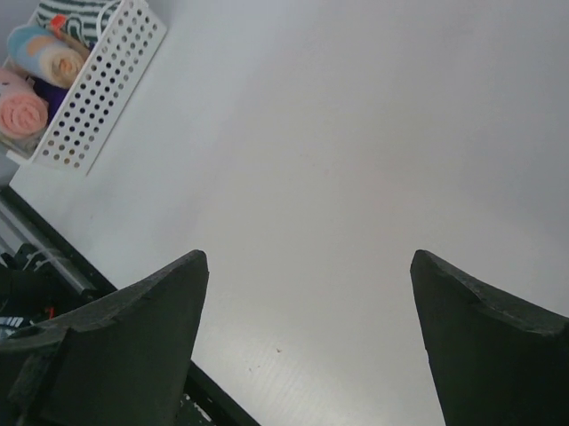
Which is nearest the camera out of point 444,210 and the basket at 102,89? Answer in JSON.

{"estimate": "point 444,210"}

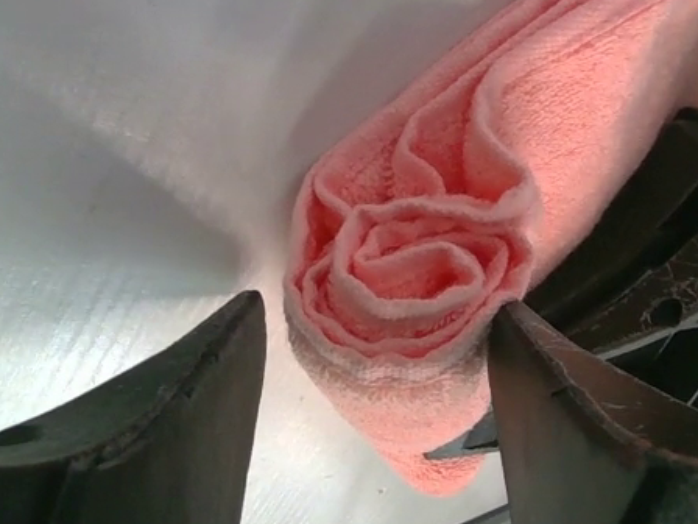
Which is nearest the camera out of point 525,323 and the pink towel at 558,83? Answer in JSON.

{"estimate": "point 525,323"}

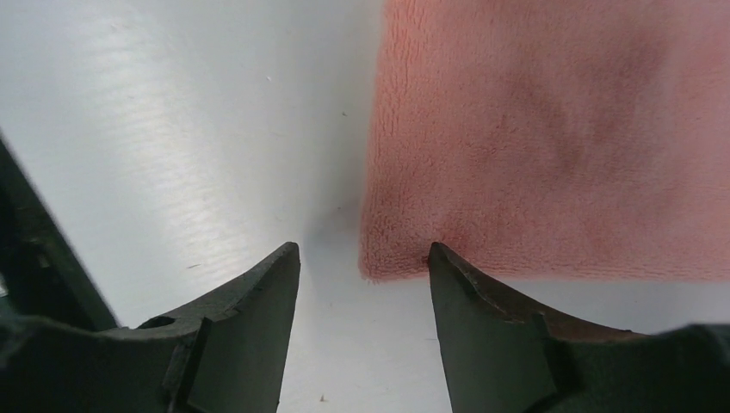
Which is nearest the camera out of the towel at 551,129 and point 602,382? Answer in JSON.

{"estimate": "point 602,382"}

